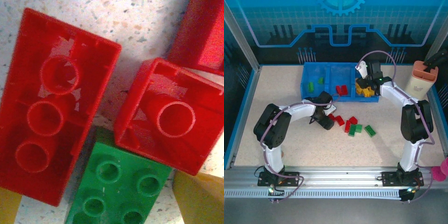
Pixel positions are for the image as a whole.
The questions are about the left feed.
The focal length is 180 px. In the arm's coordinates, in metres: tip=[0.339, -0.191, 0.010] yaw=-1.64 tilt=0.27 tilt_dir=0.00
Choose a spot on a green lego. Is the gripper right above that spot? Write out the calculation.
Green lego: at (119, 186)
Going straight down, the gripper lands at: (98, 178)
Offset right in the picture ≈ 0.008 m
Offset up in the picture ≈ 0.009 m (measured parallel to the ground, though from here the point appears below the landing spot)
Picture right, in the arm's axes = (cos(yaw), sin(yaw)) = (cos(-1.64), sin(-1.64)) = (-0.069, -0.998)
Picture up, in the arm's axes = (-sin(yaw), cos(yaw)) = (0.998, -0.069)
Move = offset right · picture right + offset up · picture up = 0.008 · (-0.069, -0.998) + 0.009 · (0.998, -0.069) = (0.008, -0.009) m
Target = tip + move = (0.339, -0.191) + (0.008, -0.009) = (0.347, -0.200) m
Length of the move = √(0.008² + (-0.009)²) = 0.012 m
Lined up (within 0.02 m)? 0.012 < 0.02, so yes
